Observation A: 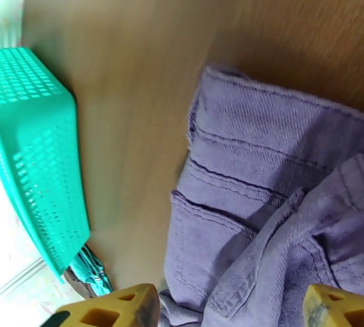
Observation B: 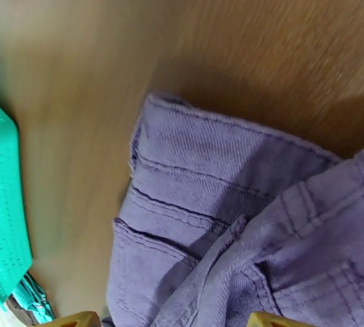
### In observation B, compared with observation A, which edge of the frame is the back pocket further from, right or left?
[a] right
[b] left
[a]

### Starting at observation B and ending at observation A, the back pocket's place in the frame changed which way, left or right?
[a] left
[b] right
[b]

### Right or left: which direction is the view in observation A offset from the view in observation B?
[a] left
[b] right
[a]

